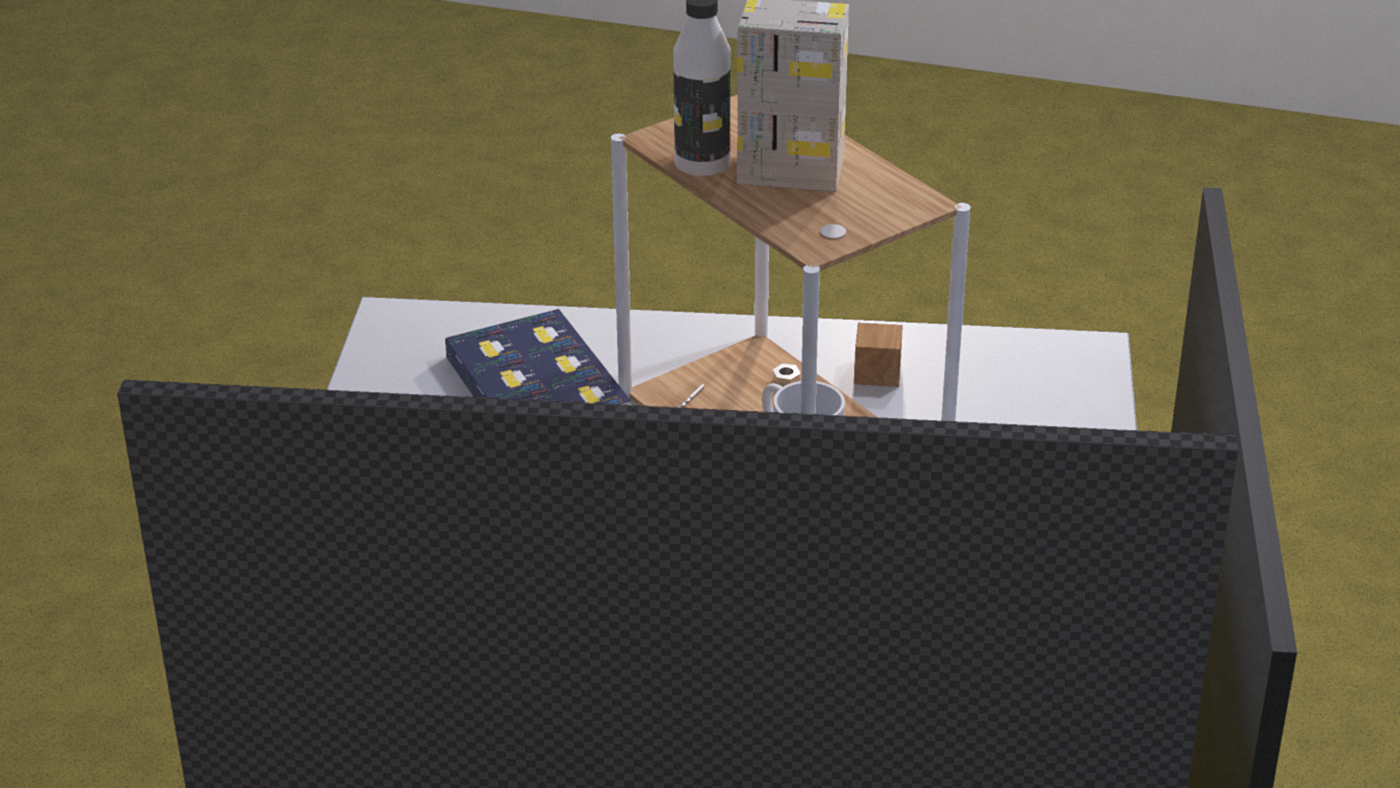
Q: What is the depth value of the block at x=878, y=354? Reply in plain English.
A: About 2.6 metres from the camera.
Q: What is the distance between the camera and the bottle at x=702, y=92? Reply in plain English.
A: Looks like 2.3 metres.
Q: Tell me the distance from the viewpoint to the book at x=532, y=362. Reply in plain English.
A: It's 2.6 metres away.
